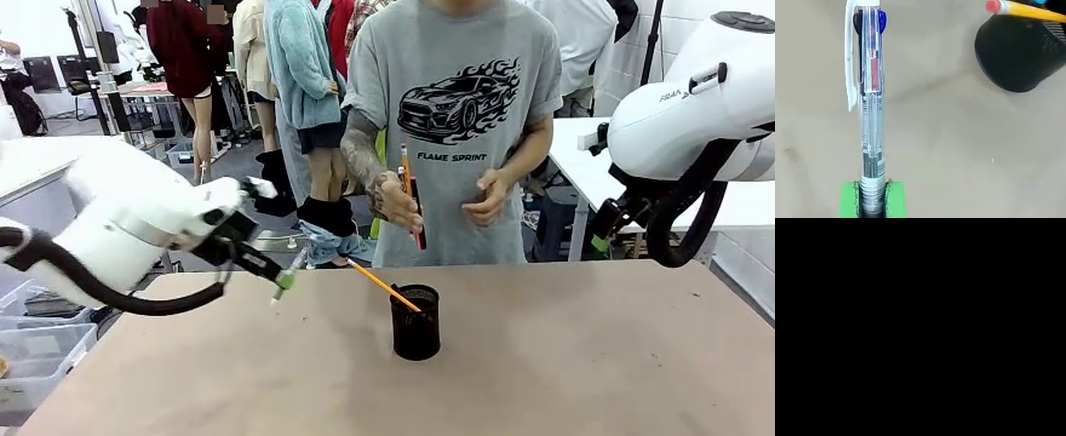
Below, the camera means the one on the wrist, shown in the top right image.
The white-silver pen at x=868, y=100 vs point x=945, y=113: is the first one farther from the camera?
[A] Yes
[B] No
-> B
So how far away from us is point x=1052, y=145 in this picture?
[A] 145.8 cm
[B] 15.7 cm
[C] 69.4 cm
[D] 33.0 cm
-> D
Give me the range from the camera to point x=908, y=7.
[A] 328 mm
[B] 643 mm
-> A
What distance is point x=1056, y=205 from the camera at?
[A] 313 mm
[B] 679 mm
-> A
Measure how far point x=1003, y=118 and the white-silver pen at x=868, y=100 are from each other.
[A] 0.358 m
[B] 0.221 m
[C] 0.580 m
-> B
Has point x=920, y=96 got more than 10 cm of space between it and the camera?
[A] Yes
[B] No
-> A
